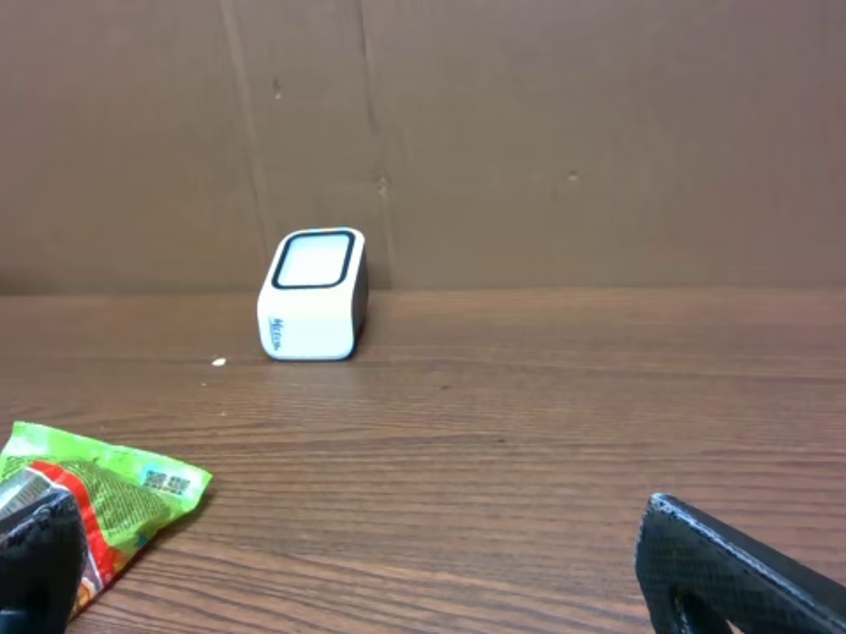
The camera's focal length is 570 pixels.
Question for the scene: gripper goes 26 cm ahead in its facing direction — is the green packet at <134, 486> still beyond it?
no
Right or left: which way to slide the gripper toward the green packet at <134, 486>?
That's left.
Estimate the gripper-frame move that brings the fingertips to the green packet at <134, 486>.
It's 14.2 cm left, 17.7 cm down and 20.9 cm forward.
